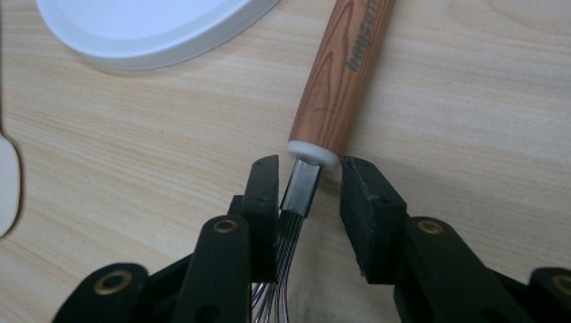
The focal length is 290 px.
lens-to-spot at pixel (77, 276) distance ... 0.149 metres
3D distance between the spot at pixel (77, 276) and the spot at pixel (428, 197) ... 0.172 metres
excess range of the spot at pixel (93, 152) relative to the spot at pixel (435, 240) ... 0.100 metres
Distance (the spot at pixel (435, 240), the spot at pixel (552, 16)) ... 0.112 metres
